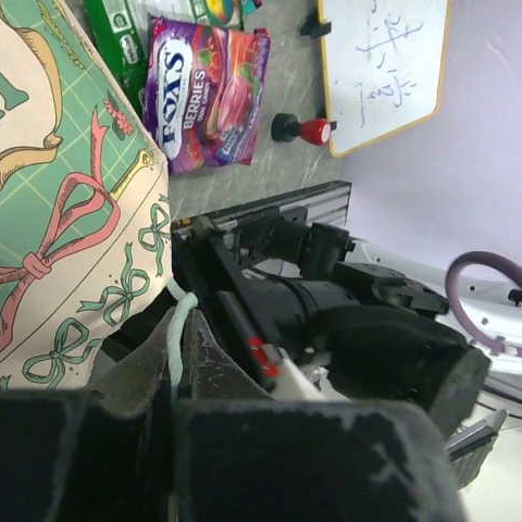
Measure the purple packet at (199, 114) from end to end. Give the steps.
Physical span ≈ 12.3 cm
Edge pixels: (192, 168), (212, 27)
Apparent span = √((212 - 192)² + (168 - 27)²) = 142 px
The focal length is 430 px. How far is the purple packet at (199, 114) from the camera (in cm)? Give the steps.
Distance = focal length · physical span / apparent span = 430 · 12.3 / 142 = 37.2 cm
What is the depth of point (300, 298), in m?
0.245
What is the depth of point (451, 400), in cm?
20.9
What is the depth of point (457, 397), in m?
0.212
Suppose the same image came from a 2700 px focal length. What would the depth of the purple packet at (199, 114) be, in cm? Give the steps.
Distance = focal length · physical span / apparent span = 2700 · 12.3 / 142 = 233.9 cm
